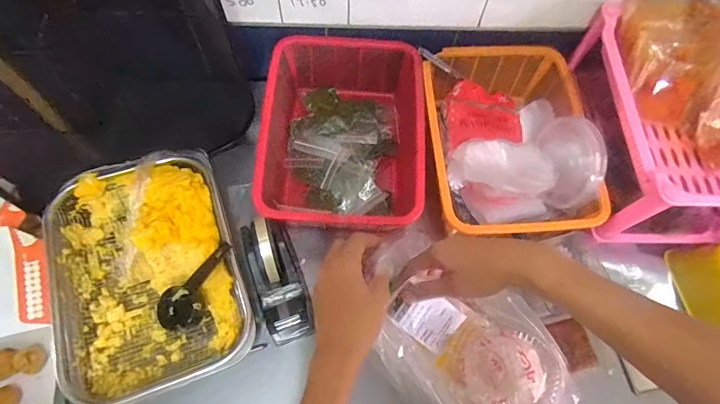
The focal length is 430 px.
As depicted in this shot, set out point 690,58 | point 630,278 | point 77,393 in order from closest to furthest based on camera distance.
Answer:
point 77,393 < point 690,58 < point 630,278

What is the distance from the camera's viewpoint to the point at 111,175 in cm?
59.5

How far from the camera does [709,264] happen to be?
57.7cm

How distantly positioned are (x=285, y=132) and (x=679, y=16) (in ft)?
1.810

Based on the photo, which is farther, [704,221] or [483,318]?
[704,221]

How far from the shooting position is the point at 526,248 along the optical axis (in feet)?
1.355

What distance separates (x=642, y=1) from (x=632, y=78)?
10.3 centimetres

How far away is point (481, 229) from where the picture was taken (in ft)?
1.792

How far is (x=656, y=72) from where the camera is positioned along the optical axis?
0.547m

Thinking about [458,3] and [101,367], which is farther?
[458,3]

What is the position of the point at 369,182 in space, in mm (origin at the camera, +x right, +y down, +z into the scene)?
(14, -29, 642)

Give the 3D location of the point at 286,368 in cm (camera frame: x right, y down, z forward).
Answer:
(-10.7, 24.2, 62.9)

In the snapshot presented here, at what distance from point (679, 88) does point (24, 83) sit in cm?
87.9

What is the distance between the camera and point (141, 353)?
1.791 ft

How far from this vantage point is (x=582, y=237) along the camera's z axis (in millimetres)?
617

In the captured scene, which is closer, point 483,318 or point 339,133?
point 483,318

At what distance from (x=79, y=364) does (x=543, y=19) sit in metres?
0.745

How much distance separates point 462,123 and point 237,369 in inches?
19.14

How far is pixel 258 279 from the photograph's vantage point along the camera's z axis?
1.850ft

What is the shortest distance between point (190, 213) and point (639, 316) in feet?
1.656

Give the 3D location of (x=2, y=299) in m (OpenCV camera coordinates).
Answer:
(-0.461, 0.125, 0.558)

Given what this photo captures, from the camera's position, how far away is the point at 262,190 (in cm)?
56.6

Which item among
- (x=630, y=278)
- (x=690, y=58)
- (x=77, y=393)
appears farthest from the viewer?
(x=630, y=278)
